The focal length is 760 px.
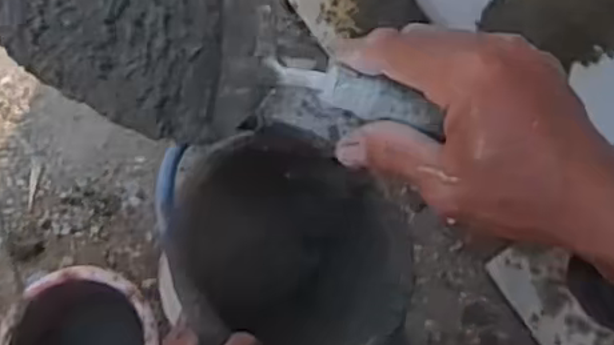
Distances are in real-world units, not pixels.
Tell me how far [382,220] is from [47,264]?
87.1 centimetres

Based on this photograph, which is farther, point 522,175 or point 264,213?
point 264,213

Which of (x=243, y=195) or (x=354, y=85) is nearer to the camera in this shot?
(x=354, y=85)

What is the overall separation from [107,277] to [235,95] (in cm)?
102.3

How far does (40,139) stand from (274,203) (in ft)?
2.877

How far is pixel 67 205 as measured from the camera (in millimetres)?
1583

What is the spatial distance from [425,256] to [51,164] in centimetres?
80.1

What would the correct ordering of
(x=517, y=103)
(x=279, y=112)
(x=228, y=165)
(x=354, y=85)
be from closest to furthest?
(x=517, y=103), (x=354, y=85), (x=279, y=112), (x=228, y=165)

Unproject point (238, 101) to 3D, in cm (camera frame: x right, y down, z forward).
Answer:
(-3.7, -3.8, 41.0)

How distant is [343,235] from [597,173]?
0.571 meters

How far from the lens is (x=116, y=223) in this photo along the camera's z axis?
1.570 meters

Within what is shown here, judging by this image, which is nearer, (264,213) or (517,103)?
(517,103)

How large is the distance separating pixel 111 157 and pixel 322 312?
0.805 meters

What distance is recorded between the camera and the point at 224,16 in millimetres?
405

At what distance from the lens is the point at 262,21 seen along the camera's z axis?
41.6 cm

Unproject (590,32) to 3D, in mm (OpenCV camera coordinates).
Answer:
(434, -214, 1164)

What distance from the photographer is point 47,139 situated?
1.594m

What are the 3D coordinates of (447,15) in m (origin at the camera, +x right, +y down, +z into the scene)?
(0.286, -0.320, 1.550)

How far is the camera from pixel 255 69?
0.415 meters

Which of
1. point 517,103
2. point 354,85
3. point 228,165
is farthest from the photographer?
point 228,165

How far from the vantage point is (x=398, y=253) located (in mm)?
878

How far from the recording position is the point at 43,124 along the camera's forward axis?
1597mm

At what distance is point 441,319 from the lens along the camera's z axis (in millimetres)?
1562
